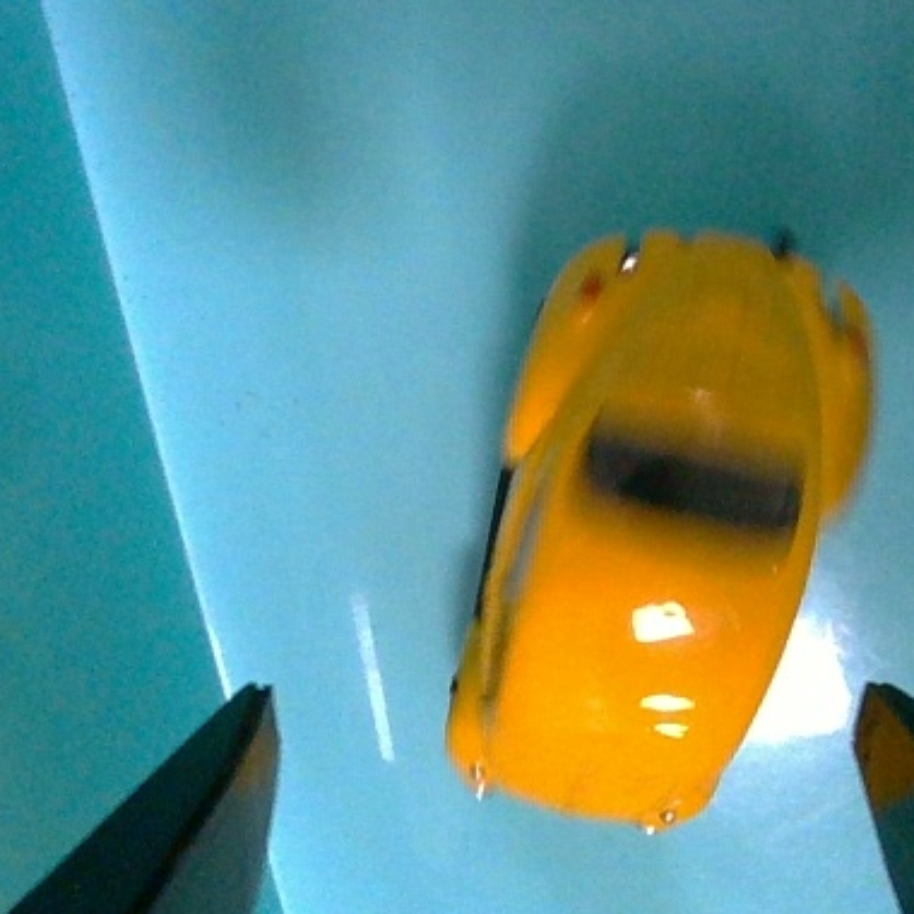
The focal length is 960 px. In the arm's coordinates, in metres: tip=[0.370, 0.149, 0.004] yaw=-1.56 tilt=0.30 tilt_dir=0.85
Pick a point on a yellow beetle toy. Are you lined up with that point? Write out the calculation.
Yellow beetle toy: pixel (662, 530)
Going straight down, the gripper lands at: (564, 629)
Offset right in the picture ≈ 0.010 m
Offset up in the picture ≈ 0.013 m
Picture right, in the arm's axes = (cos(yaw), sin(yaw)) = (cos(-1.56), sin(-1.56)) = (0.011, -1.000)
Picture up, in the arm's axes = (-sin(yaw), cos(yaw)) = (1.000, 0.011)
Move = offset right × picture right + offset up × picture up = 0.010 × (0.011, -1.000) + 0.013 × (1.000, 0.011) = (0.013, -0.010) m
New position = tip + move = (0.370, 0.149) + (0.013, -0.010) = (0.383, 0.139) m
Length of the move = √(0.013² + (-0.010)²) = 0.016 m
Lined up (within 0.02 m)? 0.016 < 0.02, so yes
